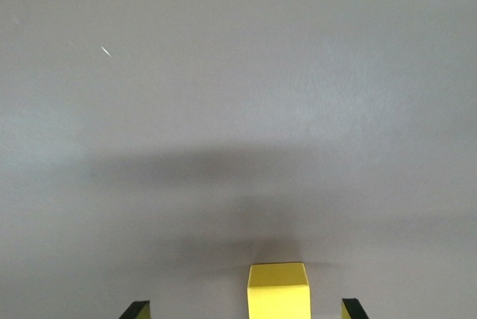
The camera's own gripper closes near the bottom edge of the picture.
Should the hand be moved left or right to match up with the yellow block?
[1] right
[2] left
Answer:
1
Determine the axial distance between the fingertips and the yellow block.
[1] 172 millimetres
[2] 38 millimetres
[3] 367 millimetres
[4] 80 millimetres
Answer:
4
